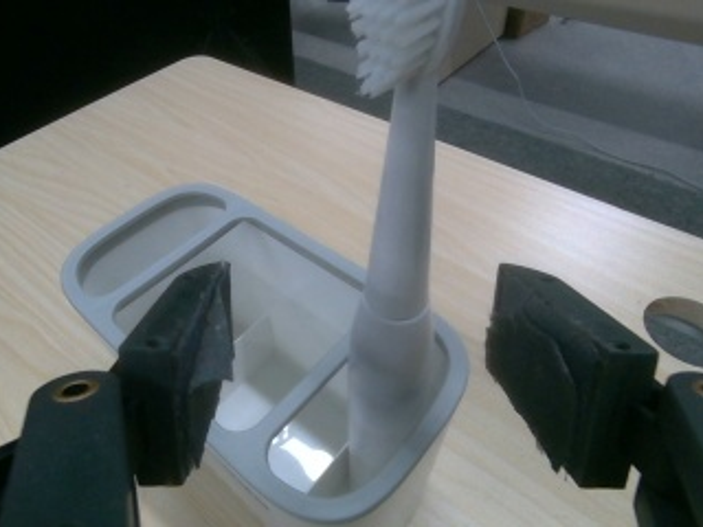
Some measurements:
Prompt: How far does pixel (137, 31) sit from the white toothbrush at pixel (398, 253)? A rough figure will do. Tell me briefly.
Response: I'd say 49 inches.

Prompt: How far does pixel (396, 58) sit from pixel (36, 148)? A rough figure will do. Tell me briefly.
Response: I'd say 19 inches.

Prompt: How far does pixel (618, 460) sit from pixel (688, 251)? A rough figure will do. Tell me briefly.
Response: I'd say 13 inches.

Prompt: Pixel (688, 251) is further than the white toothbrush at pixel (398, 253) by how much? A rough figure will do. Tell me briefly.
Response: About 9 inches further away.

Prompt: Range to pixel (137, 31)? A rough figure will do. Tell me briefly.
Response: It's 43 inches away.

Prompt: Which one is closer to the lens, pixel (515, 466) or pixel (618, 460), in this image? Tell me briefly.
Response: Should be pixel (618, 460).

